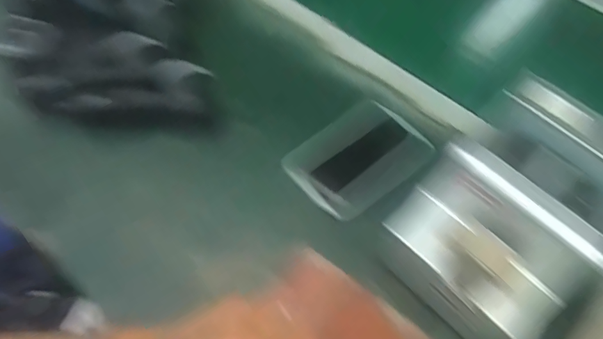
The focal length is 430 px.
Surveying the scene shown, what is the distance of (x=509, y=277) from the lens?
13.83 inches

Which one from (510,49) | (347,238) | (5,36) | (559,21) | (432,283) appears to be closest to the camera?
(432,283)

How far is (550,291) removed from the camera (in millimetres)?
342

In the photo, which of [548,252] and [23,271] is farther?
[23,271]

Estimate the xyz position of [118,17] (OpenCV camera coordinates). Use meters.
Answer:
(-0.221, -0.183, 0.513)

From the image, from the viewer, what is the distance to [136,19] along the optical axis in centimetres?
53.5

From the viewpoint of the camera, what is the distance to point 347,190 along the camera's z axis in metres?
0.463

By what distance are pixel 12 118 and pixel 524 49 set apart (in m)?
1.133

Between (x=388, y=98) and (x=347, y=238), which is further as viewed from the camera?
(x=388, y=98)

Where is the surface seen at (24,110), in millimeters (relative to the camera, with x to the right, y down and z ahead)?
(-526, -113, 810)

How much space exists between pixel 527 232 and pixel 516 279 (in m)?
0.039

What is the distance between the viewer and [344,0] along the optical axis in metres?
0.731

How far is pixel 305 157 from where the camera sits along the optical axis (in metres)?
0.485

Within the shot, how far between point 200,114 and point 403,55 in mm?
558

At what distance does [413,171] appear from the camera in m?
0.466

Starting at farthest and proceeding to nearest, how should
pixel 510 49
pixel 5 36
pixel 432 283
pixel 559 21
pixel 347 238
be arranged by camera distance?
pixel 510 49 → pixel 559 21 → pixel 5 36 → pixel 347 238 → pixel 432 283

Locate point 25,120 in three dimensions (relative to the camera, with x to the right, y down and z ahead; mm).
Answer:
(-537, -95, 829)

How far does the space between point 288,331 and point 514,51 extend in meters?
0.998

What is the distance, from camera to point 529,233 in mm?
349

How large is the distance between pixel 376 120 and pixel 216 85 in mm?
193

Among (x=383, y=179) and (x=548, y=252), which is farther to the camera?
(x=383, y=179)

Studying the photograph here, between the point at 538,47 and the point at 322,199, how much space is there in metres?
0.838

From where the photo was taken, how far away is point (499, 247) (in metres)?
0.356
